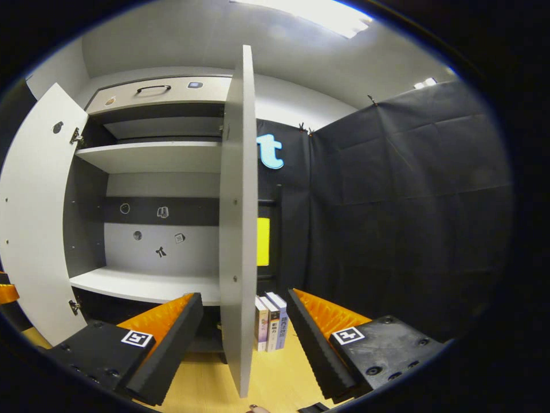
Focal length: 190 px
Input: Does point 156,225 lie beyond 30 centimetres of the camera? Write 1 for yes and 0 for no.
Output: 1
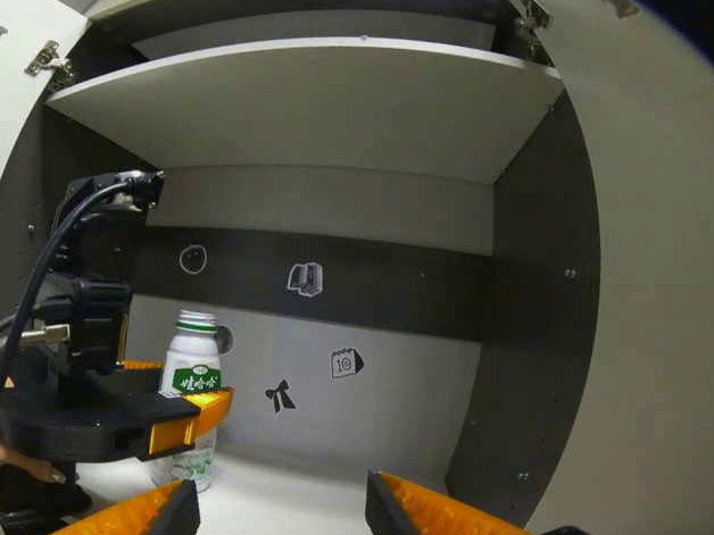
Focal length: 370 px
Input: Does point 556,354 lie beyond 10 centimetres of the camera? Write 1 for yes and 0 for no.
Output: 1
